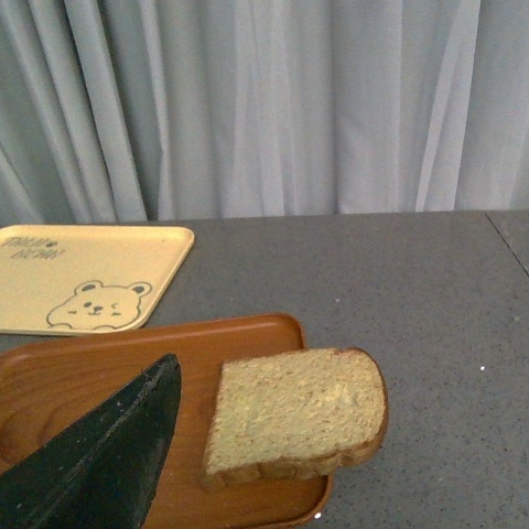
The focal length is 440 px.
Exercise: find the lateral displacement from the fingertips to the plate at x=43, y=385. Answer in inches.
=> 11 in left
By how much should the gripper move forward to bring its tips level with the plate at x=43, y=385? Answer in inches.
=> 9 in
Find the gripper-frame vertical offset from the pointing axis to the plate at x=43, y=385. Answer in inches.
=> 9 in down
